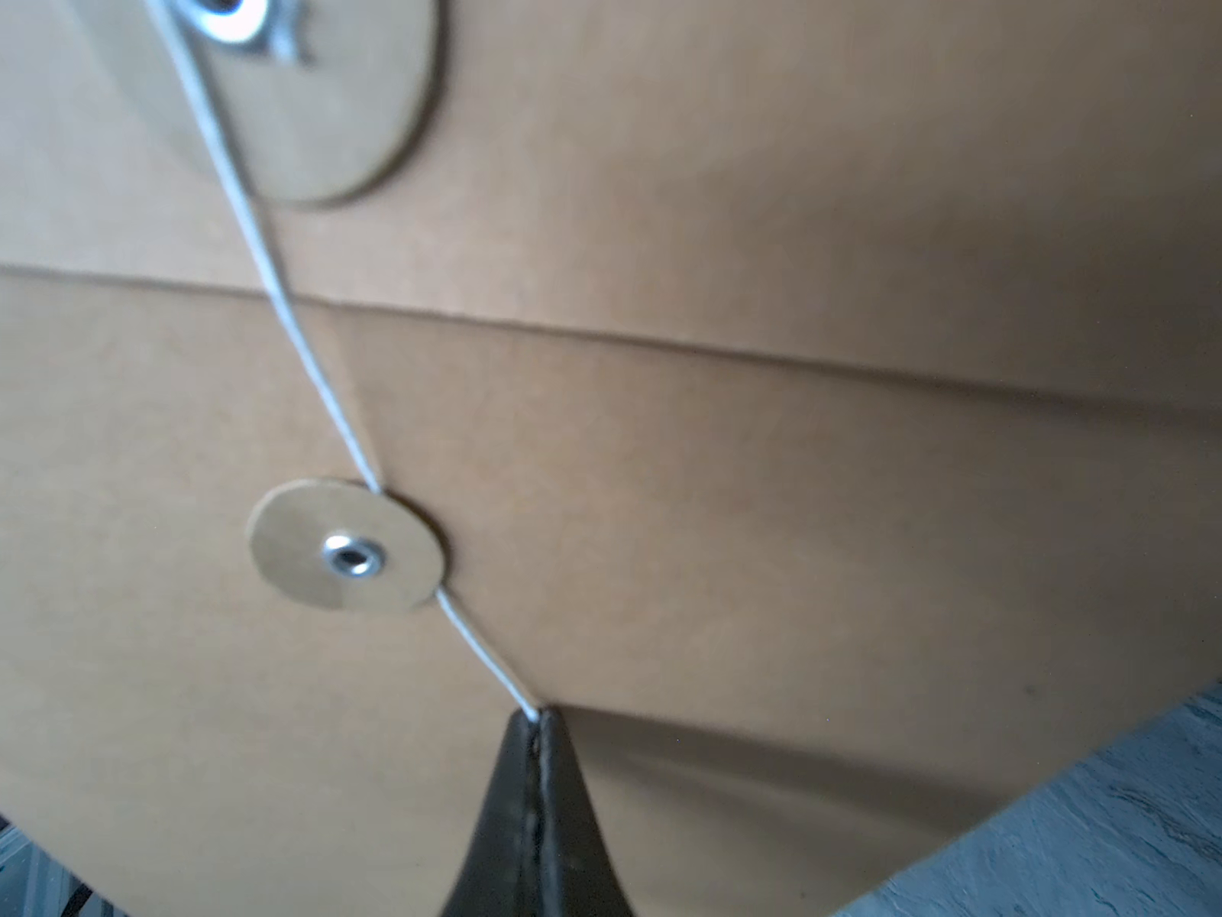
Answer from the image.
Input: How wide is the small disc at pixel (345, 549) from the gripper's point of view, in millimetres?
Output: Somewhere near 29 mm.
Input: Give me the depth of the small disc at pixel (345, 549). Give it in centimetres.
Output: About 7.2 cm from the camera.
